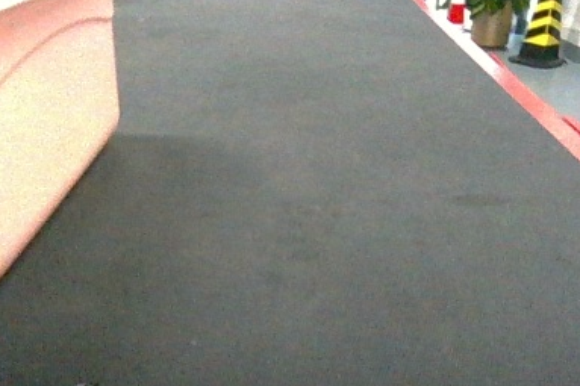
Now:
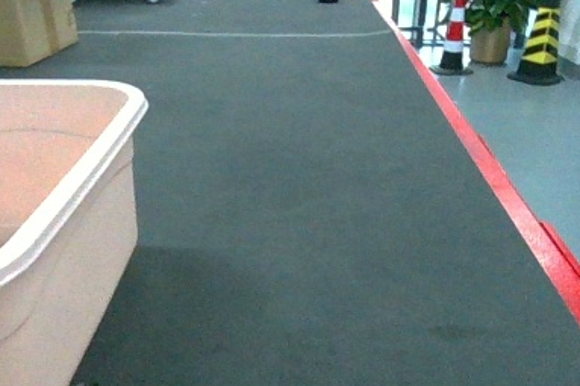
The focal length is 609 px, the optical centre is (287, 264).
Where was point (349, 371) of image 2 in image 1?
[356, 234]
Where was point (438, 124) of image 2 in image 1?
[446, 47]
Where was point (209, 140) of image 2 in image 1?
[202, 58]
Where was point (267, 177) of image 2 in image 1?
[264, 85]
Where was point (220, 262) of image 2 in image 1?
[211, 147]
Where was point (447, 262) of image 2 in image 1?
[463, 149]
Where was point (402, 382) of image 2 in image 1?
[418, 243]
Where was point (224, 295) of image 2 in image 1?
[215, 173]
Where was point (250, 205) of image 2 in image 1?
[245, 105]
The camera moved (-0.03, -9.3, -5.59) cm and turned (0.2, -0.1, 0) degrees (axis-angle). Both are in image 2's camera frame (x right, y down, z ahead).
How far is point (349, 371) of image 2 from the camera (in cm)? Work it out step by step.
Match in image 1: (356, 234)
Lens distortion: small
Without the rotation = (356, 234) rotated by (-0.2, 0.1, 0) degrees = (357, 236)
Shift in y = 236 - 371 = -135 px
Pixels from centre = 236 - 264 = -28 px
Depth = (focal length * move down - pixels from centre * move ahead) / shift = (609 * (-9.3) - (-28) * (-5.59)) / (-135) = (-5663.7 - 156.52) / (-135) = -5820.22 / (-135) = 43.1 cm
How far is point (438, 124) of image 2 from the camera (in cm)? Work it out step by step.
Match in image 1: (446, 47)
Lens distortion: small
Without the rotation = (446, 47) rotated by (-0.2, 0.1, 0) degrees = (447, 49)
Shift in y = 49 - 124 = -75 px
Pixels from centre = 49 - 264 = -215 px
Depth = (focal length * move down - pixels from centre * move ahead) / shift = (609 * (-9.3) - (-215) * (-5.59)) / (-75) = (-5663.7 - 1201.85) / (-75) = -6865.55 / (-75) = 91.5 cm
